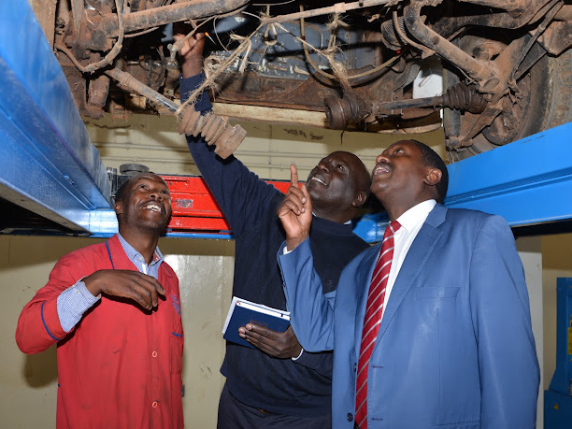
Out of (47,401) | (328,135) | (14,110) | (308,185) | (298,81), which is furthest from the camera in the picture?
(328,135)

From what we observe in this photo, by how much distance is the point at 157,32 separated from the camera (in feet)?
6.38

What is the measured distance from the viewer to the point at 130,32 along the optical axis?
156 cm

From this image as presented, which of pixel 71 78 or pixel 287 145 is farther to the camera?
pixel 287 145

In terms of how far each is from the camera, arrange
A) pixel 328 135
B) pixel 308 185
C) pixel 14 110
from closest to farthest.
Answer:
1. pixel 14 110
2. pixel 308 185
3. pixel 328 135

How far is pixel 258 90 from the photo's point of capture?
2519 millimetres

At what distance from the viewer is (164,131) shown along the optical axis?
4.70 m

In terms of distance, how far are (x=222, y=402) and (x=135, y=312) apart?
1.64 feet

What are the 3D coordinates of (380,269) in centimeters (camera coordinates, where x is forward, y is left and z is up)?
(143, -28, -16)

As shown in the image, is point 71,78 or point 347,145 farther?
point 347,145

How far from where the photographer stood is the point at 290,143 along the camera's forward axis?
485 cm

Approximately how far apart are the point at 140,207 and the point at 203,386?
2893mm

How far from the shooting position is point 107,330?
1.77 meters

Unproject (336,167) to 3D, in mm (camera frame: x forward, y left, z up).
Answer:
(2156, -221, 206)

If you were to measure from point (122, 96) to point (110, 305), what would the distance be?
3.28ft

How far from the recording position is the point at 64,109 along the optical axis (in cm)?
115

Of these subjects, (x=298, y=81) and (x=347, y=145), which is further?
(x=347, y=145)

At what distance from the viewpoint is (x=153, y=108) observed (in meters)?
2.31

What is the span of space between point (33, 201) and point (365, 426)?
3.56 ft

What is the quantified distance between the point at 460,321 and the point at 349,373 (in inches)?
14.8

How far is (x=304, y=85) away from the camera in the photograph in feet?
8.34

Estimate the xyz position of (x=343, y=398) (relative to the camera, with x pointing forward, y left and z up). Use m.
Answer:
(1.41, -0.17, -0.53)

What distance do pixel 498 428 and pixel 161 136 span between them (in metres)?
4.18
